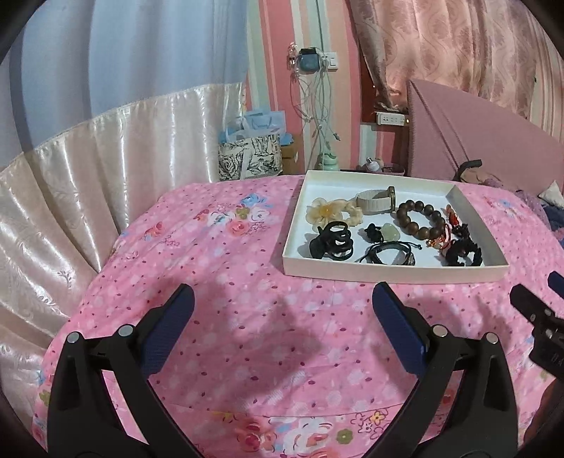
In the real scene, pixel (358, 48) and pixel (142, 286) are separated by 113.4 cm, point to point.
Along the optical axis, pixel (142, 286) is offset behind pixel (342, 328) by 4.5 cm.
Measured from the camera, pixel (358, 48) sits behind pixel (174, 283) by 45.3 cm.
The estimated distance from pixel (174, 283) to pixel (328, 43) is 106.6 cm.
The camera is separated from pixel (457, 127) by 73.2 cm.
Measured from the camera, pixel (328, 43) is 71.3 cm away.
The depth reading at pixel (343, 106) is 89.7 cm.
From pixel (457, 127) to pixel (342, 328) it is 113.1 cm.
